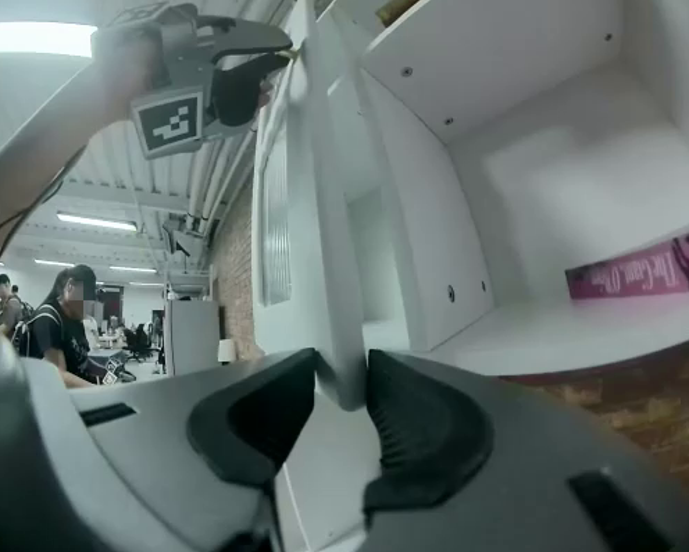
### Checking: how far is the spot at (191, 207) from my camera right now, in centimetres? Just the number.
194.0

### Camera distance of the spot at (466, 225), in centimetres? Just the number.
26.4

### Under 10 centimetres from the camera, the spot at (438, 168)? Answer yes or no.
No

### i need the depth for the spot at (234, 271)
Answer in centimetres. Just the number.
179.8

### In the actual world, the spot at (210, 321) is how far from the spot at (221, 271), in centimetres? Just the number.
63.1

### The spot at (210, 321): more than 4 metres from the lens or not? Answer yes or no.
No

